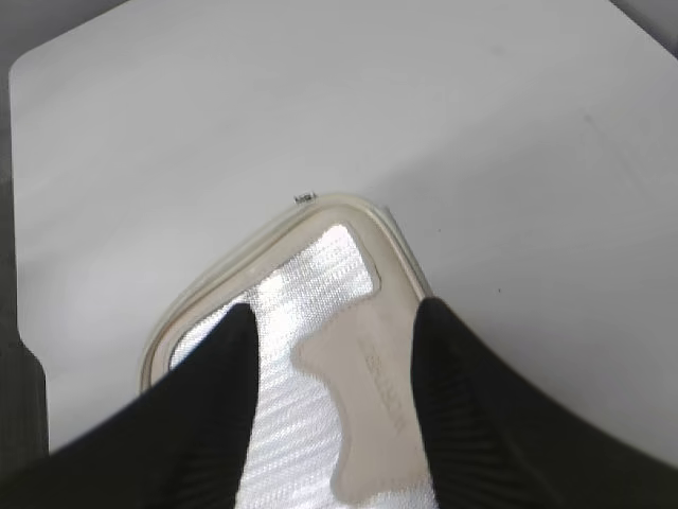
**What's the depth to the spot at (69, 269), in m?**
0.513m

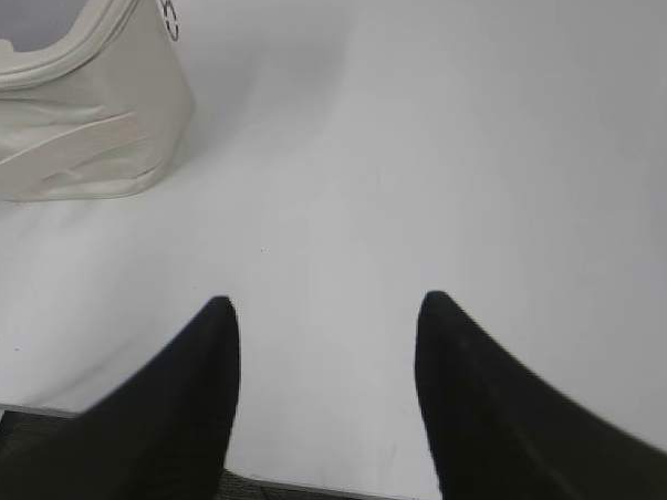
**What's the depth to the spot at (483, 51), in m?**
0.493m

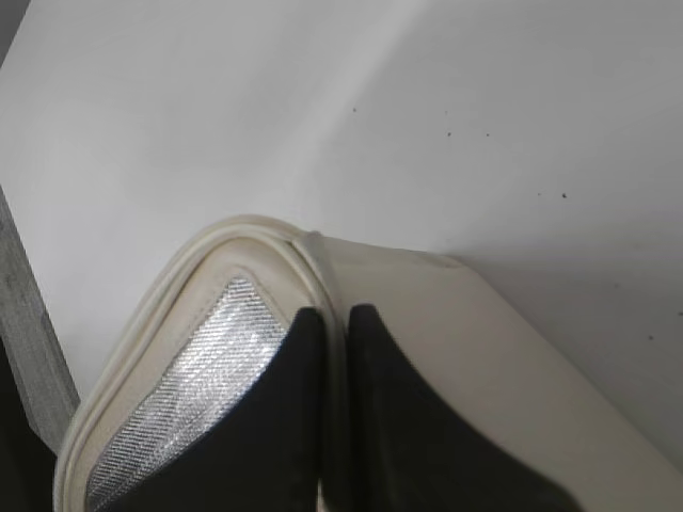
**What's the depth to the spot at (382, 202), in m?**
0.296m

